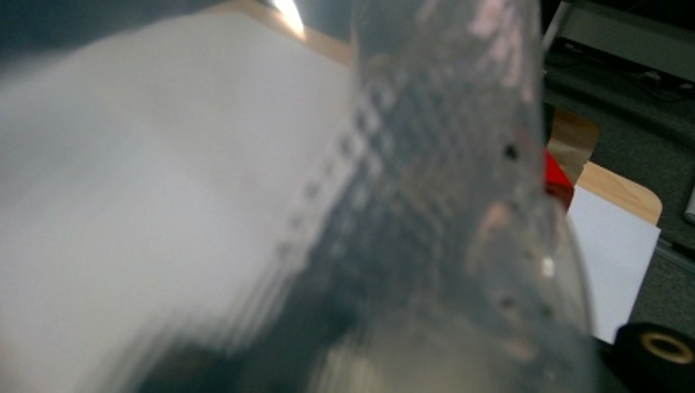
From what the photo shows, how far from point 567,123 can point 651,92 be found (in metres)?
1.98

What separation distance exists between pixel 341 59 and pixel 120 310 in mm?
446

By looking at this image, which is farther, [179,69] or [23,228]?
[179,69]

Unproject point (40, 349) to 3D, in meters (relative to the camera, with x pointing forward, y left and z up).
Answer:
(0.287, 0.249, -0.123)

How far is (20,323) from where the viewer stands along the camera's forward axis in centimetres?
30.0

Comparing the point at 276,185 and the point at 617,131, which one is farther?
the point at 617,131

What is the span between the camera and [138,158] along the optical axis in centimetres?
41.7

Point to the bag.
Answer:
[441, 203]

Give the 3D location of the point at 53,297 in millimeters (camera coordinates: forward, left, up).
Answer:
(313, 260, -88)

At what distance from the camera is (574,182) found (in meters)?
0.24

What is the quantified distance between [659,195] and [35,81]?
1.76 m

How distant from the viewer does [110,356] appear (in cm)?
28.5

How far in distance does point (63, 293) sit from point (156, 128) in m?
0.22

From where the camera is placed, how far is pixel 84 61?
1.748ft

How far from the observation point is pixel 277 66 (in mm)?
539

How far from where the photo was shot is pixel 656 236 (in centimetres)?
37.3

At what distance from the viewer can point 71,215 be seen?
366 mm

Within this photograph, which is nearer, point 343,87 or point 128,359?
point 128,359
